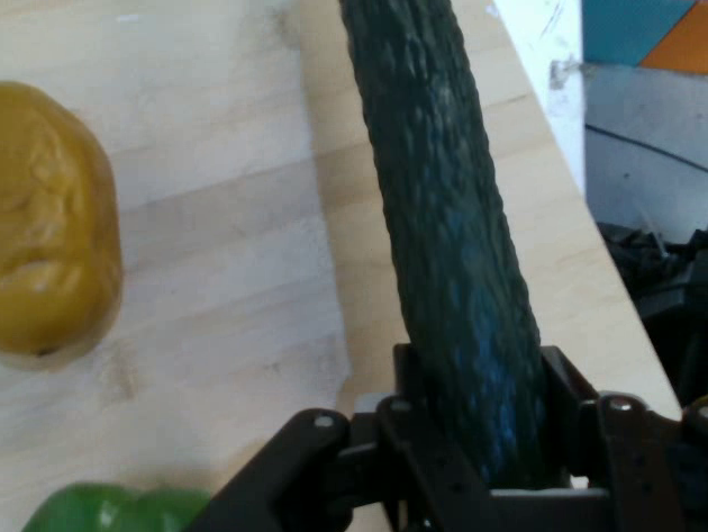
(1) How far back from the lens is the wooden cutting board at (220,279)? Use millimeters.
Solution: 262 millimeters
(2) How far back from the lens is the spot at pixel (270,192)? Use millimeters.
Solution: 272 millimeters
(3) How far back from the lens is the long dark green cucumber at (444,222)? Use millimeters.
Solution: 166 millimeters
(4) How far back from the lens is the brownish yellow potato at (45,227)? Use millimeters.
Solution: 205 millimeters
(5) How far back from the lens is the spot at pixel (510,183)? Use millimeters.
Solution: 283 millimeters
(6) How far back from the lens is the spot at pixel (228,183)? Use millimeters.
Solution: 272 millimeters
